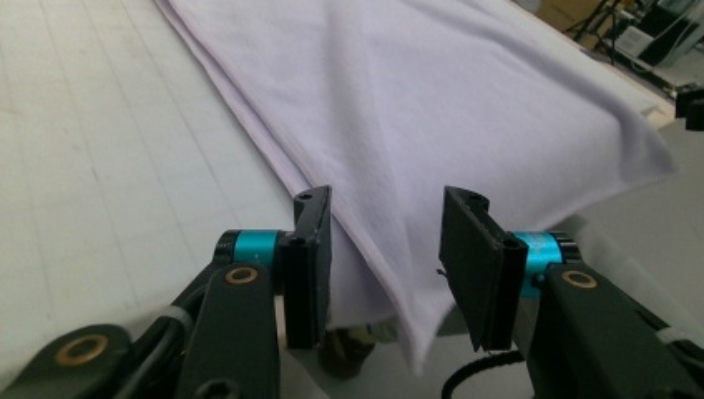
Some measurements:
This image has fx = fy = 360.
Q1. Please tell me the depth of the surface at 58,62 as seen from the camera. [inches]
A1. 6.7 in

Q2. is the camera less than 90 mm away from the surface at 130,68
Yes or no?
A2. no

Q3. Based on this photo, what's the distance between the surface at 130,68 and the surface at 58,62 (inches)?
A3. 1.2 in

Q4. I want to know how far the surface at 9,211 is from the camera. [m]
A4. 0.119 m

